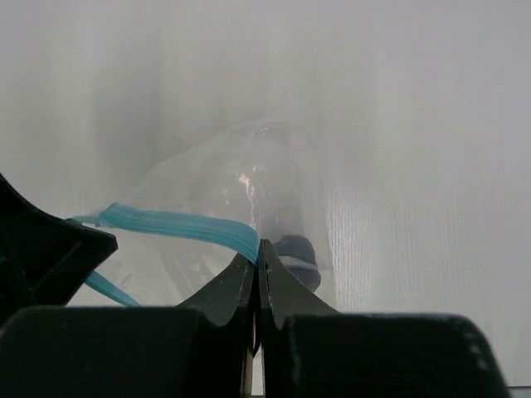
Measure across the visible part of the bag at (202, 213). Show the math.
Real size ~ 22.1 cm
Edges: (100, 213), (325, 213)
Size in pixels = 325 - 100 = 225 px
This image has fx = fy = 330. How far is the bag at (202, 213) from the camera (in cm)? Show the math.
Depth = focal length * real size / size in pixels = 330 * 22.1 / 225 = 32.4 cm
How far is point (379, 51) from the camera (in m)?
0.333
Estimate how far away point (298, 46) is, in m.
0.331
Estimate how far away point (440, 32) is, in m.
0.337
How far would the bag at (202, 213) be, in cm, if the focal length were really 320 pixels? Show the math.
Depth = focal length * real size / size in pixels = 320 * 22.1 / 225 = 31.4 cm
